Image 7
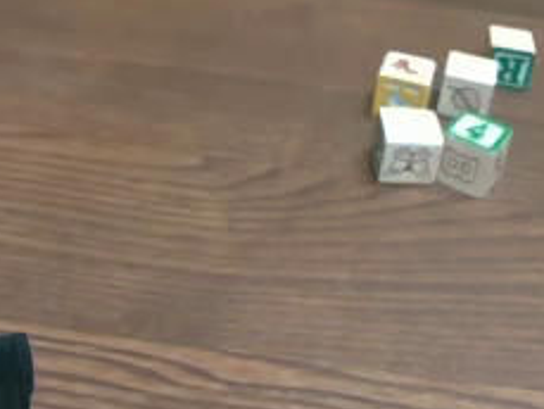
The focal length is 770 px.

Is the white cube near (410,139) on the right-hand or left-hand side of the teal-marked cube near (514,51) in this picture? Left
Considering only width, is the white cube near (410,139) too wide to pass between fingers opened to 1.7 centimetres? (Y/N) Y
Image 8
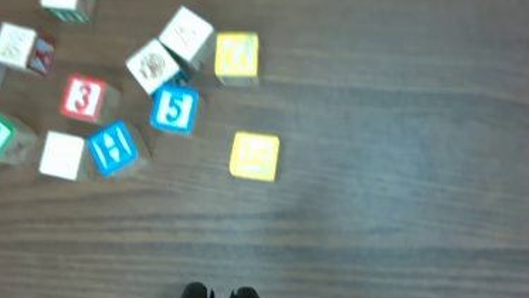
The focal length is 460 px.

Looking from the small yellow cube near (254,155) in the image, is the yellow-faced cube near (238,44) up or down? Up
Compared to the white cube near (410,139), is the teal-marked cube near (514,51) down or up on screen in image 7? Up
